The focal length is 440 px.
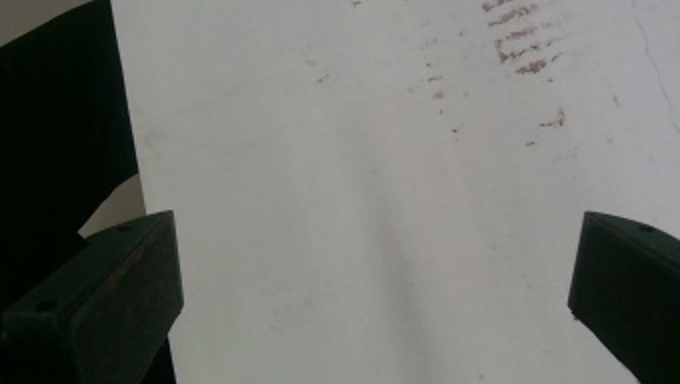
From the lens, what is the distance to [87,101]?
1.375 feet

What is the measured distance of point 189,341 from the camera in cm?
24.5

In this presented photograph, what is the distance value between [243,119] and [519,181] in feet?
0.534

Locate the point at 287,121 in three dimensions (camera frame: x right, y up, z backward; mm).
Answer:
(-32, 42, -259)

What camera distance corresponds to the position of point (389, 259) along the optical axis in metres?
0.240

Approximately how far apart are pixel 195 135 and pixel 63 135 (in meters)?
0.238

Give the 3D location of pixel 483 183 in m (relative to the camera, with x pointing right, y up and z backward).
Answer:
(0.079, 0.005, -0.242)

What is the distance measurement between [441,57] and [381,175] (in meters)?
0.078

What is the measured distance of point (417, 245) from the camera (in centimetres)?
24.0

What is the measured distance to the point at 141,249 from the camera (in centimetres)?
7.8

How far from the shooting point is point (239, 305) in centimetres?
24.5

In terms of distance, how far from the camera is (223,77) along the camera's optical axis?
0.878 feet

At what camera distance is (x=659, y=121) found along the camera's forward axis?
238mm

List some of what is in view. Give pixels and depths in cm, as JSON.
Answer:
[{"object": "stained paper", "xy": [381, 213], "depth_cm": 24.5}]

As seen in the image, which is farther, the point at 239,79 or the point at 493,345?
the point at 239,79

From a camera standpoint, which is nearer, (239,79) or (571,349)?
(571,349)

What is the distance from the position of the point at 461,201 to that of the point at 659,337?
16.8cm

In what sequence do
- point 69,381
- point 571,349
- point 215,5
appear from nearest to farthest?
point 69,381
point 571,349
point 215,5
